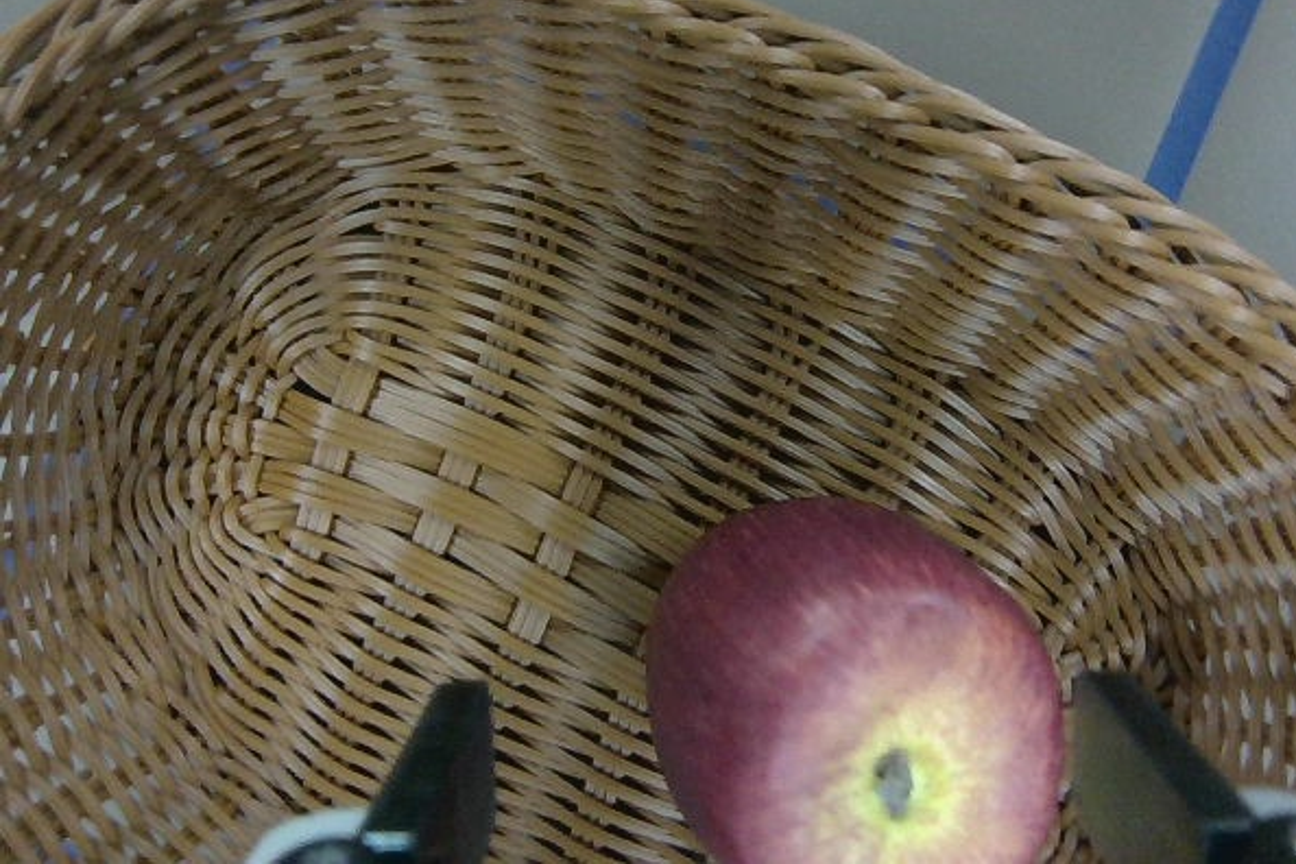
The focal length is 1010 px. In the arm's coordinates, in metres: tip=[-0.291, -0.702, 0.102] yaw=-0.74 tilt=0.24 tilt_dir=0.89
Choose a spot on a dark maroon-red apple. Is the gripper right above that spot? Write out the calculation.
Dark maroon-red apple: at (856, 694)
Where the gripper would land: (771, 676)
Offset right in the picture ~ 0.015 m
Offset up in the picture ~ -0.004 m
Picture right, in the arm's axes = (cos(yaw), sin(yaw)) = (cos(-0.74), sin(-0.74)) = (0.738, -0.674)
Picture up, in the arm's axes = (-sin(yaw), cos(yaw)) = (0.674, 0.738)
Move = offset right * picture right + offset up * picture up = 0.015 * (0.738, -0.674) + (-0.004) * (0.674, 0.738) = (0.008, -0.013) m
New position = tip + move = (-0.291, -0.702) + (0.008, -0.013) = (-0.283, -0.715) m
Length of the move = sqrt(0.008**2 + (-0.013)**2) = 0.015 m
Lined up (within 0.02 m)? 0.015 < 0.02, so yes
